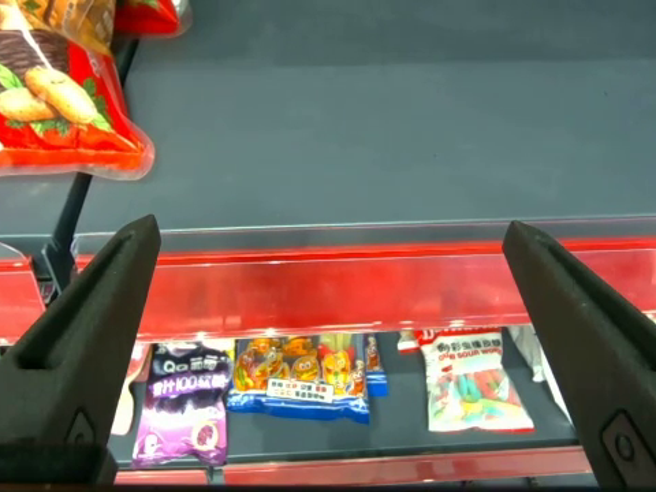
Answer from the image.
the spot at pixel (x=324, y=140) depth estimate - 22.1 cm
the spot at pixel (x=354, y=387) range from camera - 54.2 cm
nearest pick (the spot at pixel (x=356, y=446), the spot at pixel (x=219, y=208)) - The spot at pixel (x=219, y=208)
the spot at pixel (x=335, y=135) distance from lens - 22.3 cm
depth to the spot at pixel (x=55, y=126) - 19.1 cm
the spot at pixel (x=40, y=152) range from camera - 19.2 cm
